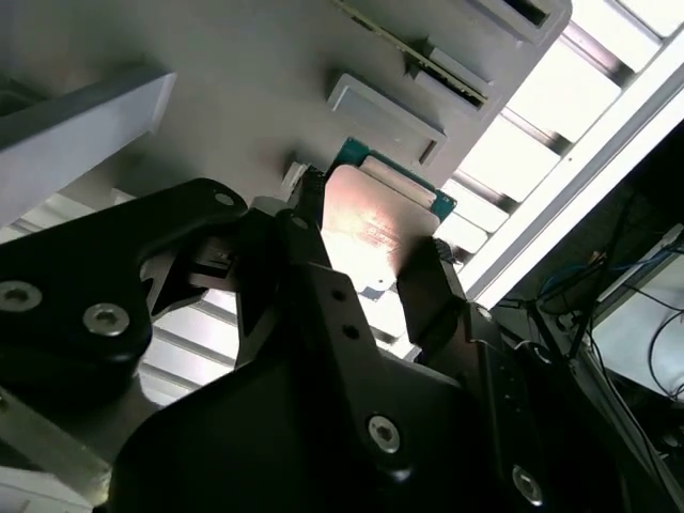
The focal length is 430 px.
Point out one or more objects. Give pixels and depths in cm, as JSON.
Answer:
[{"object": "cpu", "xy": [374, 224], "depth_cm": 14.7}]

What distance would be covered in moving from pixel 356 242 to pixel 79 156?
101 millimetres

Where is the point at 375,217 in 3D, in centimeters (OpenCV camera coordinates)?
(1.2, -1.3, 14.6)

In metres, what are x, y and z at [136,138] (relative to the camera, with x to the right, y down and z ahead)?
(-0.095, -0.054, 0.196)

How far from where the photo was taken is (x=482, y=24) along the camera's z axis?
182mm

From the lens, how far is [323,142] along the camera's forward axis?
21.3 cm

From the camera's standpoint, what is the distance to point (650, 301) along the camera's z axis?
113.5 cm

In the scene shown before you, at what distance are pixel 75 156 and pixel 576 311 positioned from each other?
140.0 centimetres

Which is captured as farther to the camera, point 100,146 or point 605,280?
point 605,280

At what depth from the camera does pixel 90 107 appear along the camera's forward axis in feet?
0.461

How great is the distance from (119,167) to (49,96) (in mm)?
44

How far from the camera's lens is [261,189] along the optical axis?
0.749ft

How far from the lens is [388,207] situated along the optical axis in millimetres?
144

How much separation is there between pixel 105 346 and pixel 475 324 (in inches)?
3.36

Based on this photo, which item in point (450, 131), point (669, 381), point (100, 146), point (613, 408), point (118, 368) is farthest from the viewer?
point (669, 381)

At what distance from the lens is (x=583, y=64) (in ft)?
0.644

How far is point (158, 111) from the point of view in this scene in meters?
0.203

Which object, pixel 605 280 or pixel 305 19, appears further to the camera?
pixel 605 280
